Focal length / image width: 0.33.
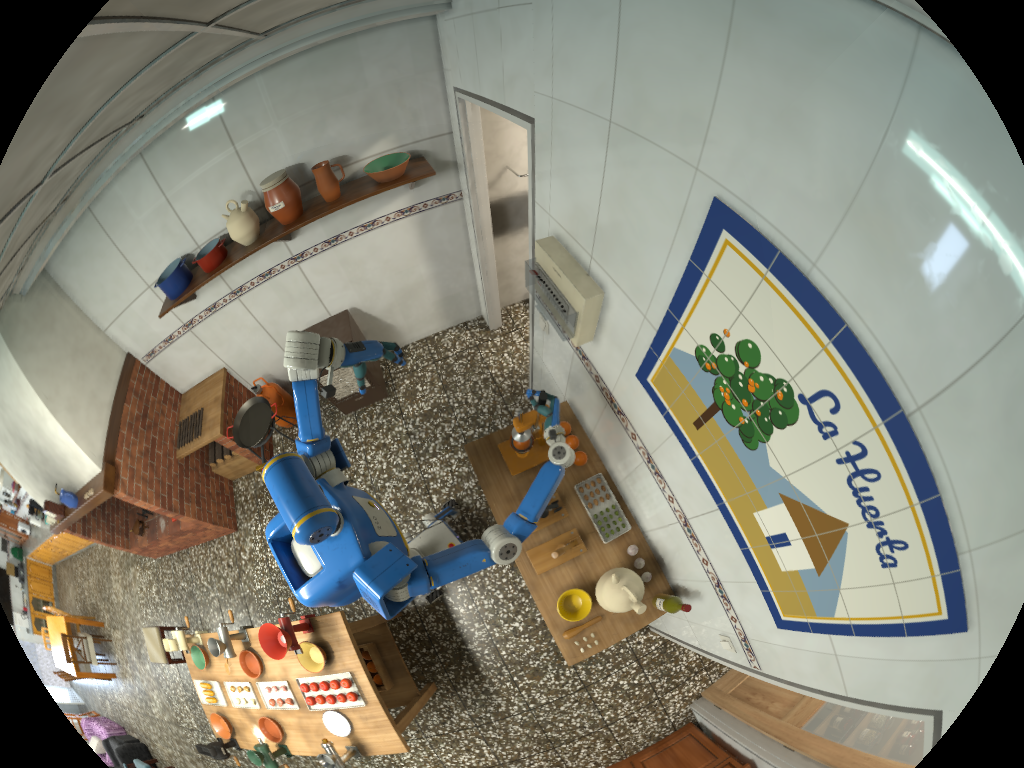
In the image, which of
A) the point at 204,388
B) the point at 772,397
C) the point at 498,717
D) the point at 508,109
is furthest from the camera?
the point at 204,388

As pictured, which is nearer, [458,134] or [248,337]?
[458,134]

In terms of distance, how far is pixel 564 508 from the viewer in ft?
4.566

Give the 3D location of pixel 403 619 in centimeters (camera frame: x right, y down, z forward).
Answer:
(-74.7, 162.2, 183.2)

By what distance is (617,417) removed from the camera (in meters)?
1.200

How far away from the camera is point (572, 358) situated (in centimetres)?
140.8

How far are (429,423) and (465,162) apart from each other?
1876mm

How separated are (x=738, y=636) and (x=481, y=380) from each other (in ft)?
7.952

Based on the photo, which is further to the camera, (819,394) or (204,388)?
(204,388)

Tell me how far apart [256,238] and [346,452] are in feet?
5.751

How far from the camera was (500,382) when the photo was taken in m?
2.716

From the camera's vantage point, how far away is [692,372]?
696mm

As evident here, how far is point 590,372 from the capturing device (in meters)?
1.283

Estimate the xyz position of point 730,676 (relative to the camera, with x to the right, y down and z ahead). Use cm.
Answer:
(155.6, 208.2, 136.2)

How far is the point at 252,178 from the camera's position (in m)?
1.208

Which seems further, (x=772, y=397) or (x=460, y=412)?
(x=460, y=412)

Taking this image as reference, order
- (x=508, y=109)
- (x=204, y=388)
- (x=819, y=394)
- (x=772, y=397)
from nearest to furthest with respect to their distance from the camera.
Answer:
(x=819, y=394) < (x=772, y=397) < (x=508, y=109) < (x=204, y=388)

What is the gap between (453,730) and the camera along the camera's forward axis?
4.567 feet

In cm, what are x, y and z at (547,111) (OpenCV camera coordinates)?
(10.2, -77.9, 73.5)

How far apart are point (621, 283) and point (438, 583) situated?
947 millimetres

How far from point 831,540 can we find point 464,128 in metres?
2.144

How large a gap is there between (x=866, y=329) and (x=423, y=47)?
6.774ft

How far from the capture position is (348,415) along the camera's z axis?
2622 mm
